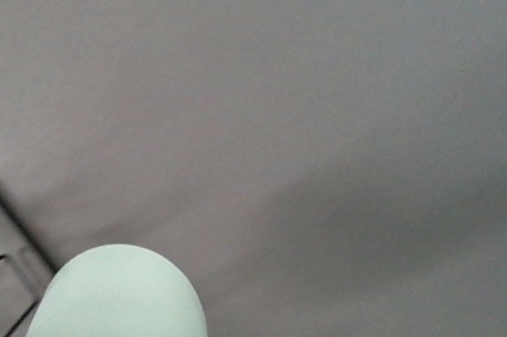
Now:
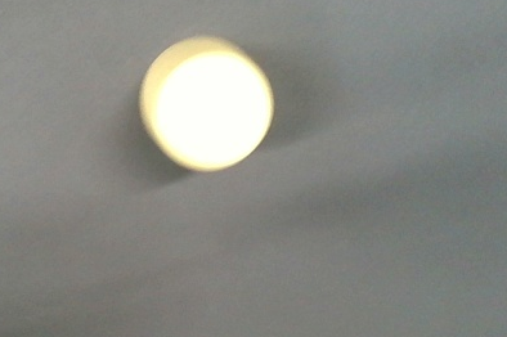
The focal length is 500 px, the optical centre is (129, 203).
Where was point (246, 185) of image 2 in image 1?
out of view
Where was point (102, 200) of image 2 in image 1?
out of view
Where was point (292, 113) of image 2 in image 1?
out of view
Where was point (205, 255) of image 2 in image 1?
[451, 25]
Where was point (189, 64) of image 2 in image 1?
out of view
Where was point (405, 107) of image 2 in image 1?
out of view
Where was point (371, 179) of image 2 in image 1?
out of view
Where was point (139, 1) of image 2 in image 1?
out of view
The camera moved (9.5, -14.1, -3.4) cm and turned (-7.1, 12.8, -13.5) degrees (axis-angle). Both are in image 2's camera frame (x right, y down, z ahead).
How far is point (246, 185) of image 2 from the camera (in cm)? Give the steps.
In image 1: out of view, so can't triangulate
Depth by eye ≈ 33.9 cm
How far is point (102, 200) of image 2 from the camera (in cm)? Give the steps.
In image 1: out of view, so can't triangulate
Depth by eye ≈ 34.5 cm
